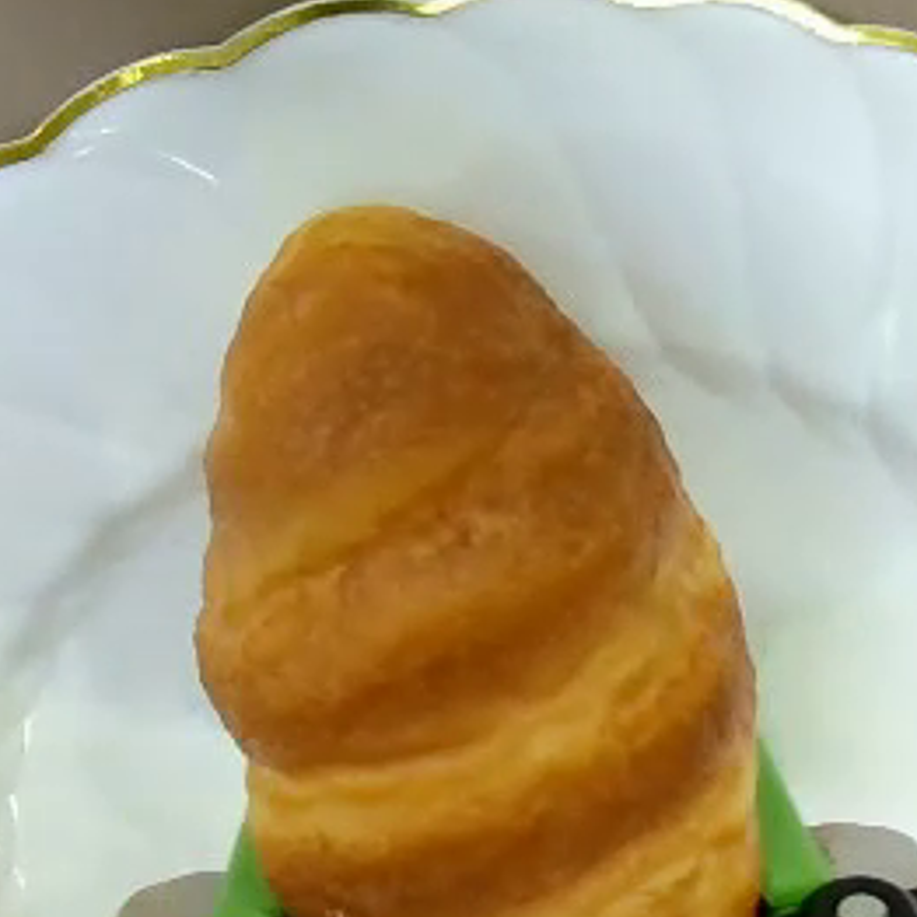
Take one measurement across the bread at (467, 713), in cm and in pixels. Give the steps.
Physical size ≈ 4.7 cm
Opposite edges: (234, 741), (752, 681)
Size in the image = √((752 - 234)² + (741 - 681)²) = 521 px
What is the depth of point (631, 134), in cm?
11.9
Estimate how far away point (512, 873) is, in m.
0.102
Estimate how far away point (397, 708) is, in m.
0.102
